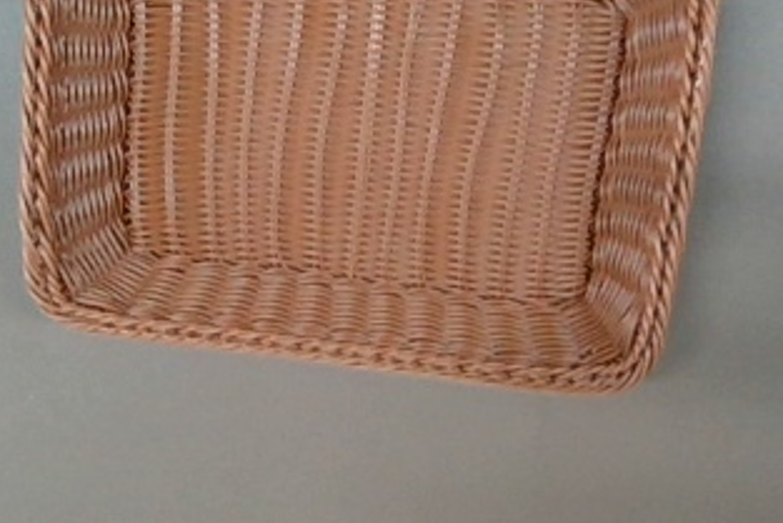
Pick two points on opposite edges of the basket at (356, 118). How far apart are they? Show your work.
Physical span ≈ 34.2 cm
Edges: (27, 79), (694, 164)
Apparent span = √((694 - 27)² + (164 - 79)²) = 672 px
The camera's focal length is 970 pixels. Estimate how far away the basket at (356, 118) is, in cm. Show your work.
Depth = focal length · physical span / apparent span = 970 · 34.2 / 672 = 49.4 cm
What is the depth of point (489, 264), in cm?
56.5
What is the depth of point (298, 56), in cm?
54.1
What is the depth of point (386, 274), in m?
0.57
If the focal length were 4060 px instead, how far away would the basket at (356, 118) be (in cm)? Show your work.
Depth = focal length · physical span / apparent span = 4060 · 34.2 / 672 = 206.6 cm
